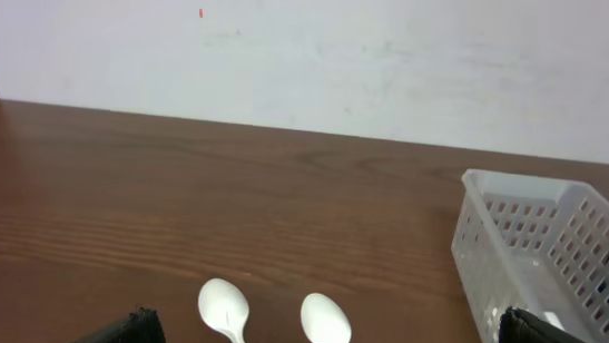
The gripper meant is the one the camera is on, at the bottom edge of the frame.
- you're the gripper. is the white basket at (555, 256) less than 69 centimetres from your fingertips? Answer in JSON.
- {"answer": true}
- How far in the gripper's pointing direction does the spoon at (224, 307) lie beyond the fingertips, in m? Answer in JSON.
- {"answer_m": 0.152}
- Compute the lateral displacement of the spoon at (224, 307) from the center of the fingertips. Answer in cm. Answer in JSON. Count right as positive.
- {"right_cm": -8.2}
